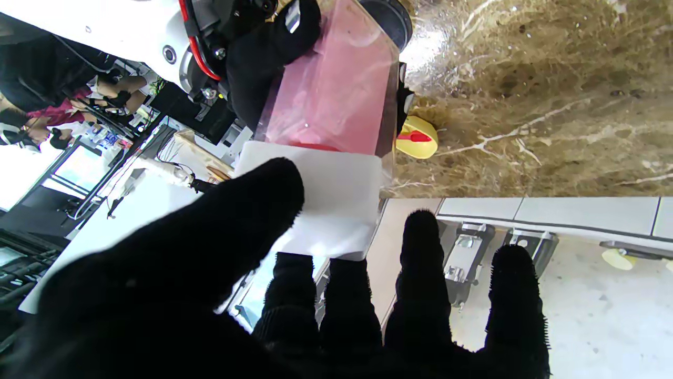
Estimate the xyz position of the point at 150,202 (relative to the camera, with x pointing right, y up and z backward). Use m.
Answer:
(-1.677, -0.074, -2.514)

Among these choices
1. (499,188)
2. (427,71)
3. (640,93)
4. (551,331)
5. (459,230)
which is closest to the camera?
(640,93)

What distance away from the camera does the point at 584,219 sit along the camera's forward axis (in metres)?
0.565

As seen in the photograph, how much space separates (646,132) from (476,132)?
0.203 m

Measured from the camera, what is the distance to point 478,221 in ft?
2.453

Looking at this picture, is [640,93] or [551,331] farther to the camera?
[551,331]

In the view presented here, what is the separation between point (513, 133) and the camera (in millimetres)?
439

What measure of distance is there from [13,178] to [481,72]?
3.639 m

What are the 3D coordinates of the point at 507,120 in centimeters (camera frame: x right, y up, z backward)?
(24.7, 10.8, -42.4)

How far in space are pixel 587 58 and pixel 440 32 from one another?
0.157 meters

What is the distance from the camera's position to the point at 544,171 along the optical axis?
483mm

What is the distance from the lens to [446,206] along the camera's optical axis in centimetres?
81.8

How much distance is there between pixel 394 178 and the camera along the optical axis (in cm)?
77.7

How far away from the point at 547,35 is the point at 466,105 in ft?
0.473

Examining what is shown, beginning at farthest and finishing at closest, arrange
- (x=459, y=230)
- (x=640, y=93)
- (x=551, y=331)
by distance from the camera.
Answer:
(x=459, y=230) > (x=551, y=331) > (x=640, y=93)

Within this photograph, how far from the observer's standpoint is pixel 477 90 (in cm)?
40.1

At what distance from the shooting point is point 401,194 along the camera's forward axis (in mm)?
856

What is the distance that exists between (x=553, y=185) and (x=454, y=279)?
308 millimetres

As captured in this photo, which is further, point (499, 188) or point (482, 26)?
point (499, 188)

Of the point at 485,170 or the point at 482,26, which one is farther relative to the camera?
the point at 485,170

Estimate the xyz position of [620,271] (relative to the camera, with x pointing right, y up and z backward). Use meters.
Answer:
(0.474, -0.131, -0.478)

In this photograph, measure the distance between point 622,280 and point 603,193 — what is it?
15.0 centimetres

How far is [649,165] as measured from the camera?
37.5cm
